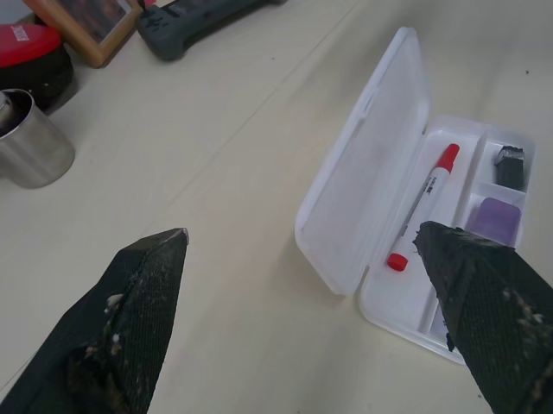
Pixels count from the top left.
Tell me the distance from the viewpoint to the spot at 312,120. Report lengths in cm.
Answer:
34.4 cm
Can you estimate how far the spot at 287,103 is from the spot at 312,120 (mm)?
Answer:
40 mm
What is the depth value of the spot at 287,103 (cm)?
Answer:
36.5 cm
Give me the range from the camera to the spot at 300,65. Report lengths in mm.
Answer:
395 mm
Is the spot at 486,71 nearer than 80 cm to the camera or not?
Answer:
yes
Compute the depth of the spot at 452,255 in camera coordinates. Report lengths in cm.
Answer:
8.3 cm
